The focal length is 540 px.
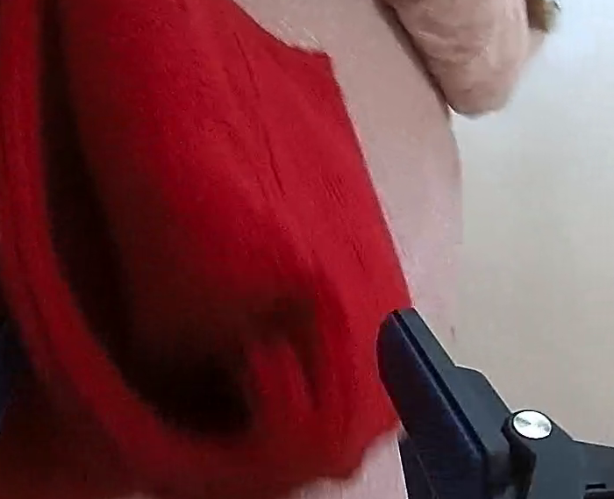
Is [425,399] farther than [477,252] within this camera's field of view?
No

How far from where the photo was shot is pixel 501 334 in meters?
1.850

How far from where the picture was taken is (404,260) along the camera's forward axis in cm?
60.8

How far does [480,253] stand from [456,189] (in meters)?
1.074

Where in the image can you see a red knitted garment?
[135, 146]

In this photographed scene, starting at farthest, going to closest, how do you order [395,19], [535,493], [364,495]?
[395,19] > [364,495] > [535,493]

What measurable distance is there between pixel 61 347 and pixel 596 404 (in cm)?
199.0

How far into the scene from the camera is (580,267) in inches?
70.03

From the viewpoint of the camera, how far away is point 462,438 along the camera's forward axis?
8.2 cm

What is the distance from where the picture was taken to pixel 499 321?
186.1cm

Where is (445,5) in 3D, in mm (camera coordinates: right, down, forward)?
(176, -282, 586)

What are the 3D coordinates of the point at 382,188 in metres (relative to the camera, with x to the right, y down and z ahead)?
(0.078, -0.061, 0.544)

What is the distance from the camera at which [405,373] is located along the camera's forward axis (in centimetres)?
10.5

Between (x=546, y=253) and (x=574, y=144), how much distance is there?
1.393ft

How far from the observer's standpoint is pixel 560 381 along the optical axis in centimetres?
173.3

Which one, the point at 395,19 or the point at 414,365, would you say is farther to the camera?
the point at 395,19

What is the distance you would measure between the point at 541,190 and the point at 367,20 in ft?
5.153

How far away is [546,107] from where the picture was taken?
6.317 feet
